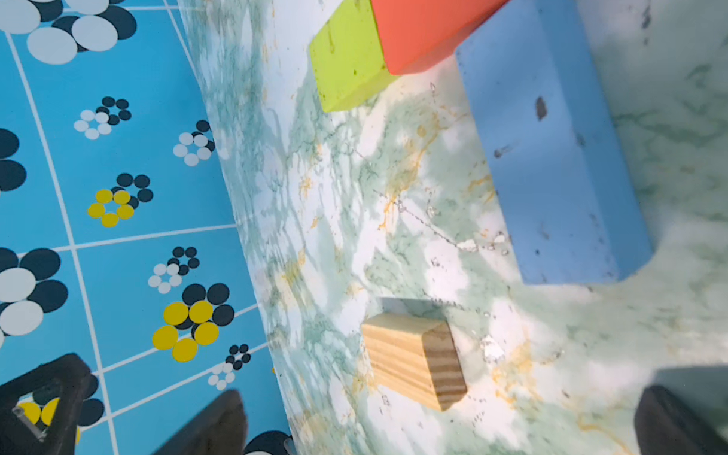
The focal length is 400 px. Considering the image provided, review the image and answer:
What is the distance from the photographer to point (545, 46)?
7.6 centimetres

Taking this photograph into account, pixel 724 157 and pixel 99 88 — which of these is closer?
pixel 724 157

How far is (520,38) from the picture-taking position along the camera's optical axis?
0.263 ft

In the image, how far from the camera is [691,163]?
0.229 feet

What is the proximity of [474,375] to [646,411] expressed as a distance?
0.075m

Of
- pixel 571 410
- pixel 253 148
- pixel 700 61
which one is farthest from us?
pixel 253 148

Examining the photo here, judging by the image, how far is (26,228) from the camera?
55.7cm

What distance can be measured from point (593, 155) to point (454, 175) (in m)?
0.062

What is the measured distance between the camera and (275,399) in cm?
63.1

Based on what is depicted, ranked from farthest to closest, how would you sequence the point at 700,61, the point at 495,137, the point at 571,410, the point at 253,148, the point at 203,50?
1. the point at 203,50
2. the point at 253,148
3. the point at 571,410
4. the point at 495,137
5. the point at 700,61

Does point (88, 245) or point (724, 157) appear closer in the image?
point (724, 157)

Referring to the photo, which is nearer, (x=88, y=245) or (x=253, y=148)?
(x=253, y=148)

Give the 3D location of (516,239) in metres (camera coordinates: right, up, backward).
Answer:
(0.039, -0.003, -0.098)

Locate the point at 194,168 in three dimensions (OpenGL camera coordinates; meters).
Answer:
(-0.241, 0.085, -0.628)

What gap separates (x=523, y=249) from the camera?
97 millimetres

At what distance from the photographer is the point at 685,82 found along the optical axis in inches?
2.62

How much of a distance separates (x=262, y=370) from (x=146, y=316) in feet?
0.544

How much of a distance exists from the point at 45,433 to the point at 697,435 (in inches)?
12.73

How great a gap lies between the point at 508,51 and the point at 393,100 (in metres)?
0.077

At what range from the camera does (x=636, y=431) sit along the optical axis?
0.090 meters

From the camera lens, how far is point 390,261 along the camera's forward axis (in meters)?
0.195

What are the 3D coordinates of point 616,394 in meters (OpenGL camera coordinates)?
(0.066, -0.041, -0.100)

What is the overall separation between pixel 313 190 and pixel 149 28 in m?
0.522
